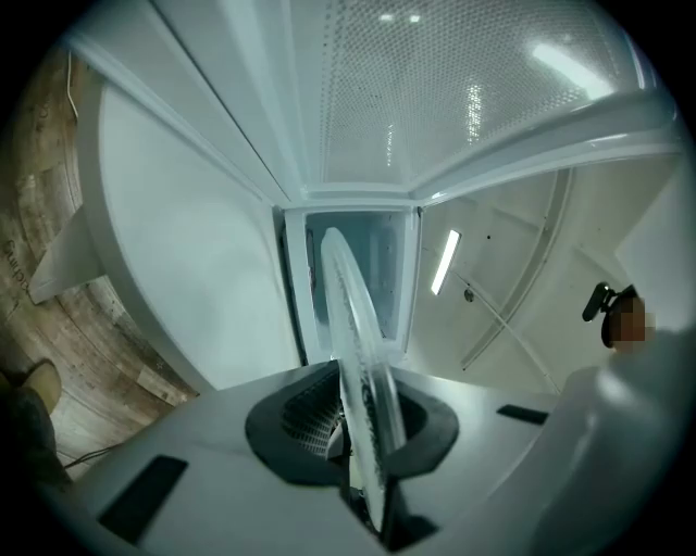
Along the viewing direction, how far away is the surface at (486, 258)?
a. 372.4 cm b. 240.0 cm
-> b. 240.0 cm
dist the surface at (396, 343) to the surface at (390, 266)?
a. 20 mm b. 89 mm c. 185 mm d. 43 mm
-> c. 185 mm
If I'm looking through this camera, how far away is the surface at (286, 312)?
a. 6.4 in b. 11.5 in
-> b. 11.5 in
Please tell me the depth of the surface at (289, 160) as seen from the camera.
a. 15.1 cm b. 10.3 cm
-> b. 10.3 cm
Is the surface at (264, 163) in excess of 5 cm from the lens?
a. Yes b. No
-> a. Yes
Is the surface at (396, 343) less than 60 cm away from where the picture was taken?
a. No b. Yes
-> b. Yes
